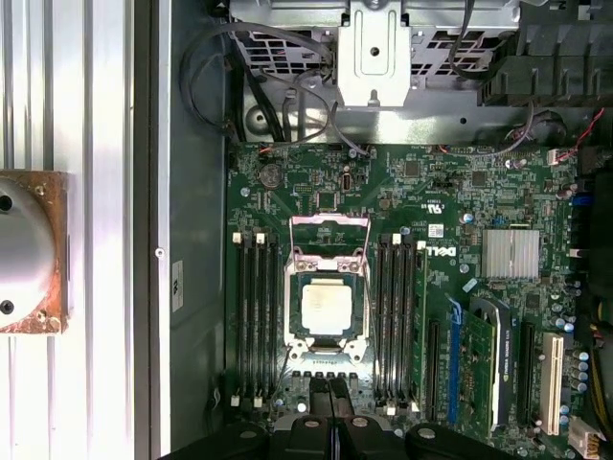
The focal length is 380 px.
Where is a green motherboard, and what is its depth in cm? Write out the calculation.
Pixel: (458, 235)
Endpoints: (226, 297), (574, 302)
Span in the image = sqrt((574 - 226)^2 + (302 - 297)^2) = 348 px
Physical span: about 30.9 cm
Distance = focal length * physical span / span in the image = 380 * 30.9 / 348 = 33.7 cm
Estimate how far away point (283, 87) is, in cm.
34.9
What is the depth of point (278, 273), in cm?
33.9
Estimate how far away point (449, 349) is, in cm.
33.3
